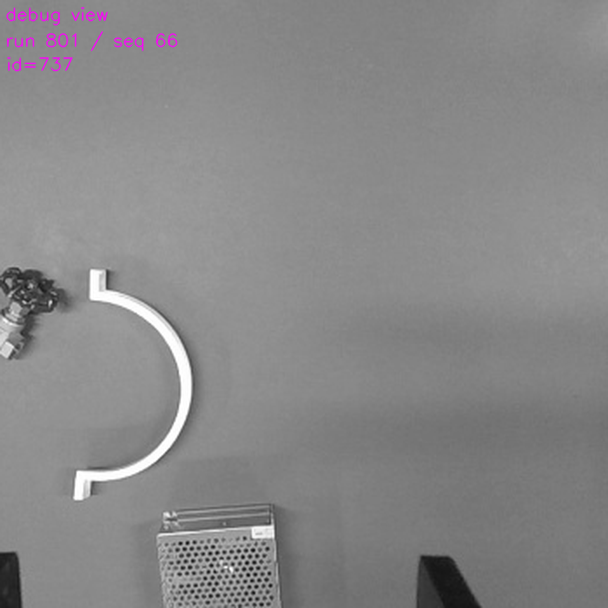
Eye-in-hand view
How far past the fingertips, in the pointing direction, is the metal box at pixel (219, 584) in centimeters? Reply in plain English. I'd say 39.0 centimetres.
